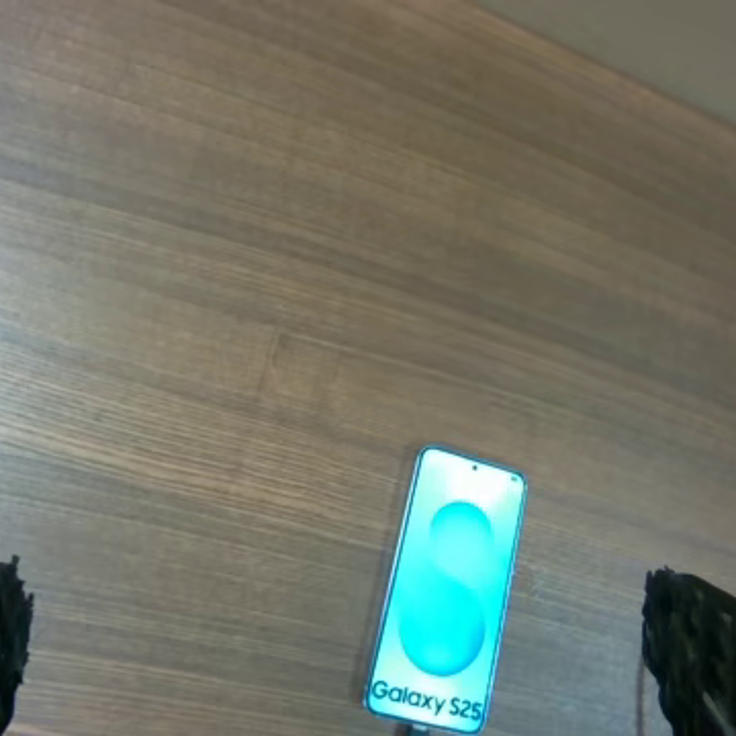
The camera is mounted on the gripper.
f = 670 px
The phone near 454,559 is located 29.6cm from the end effector's fingertips.
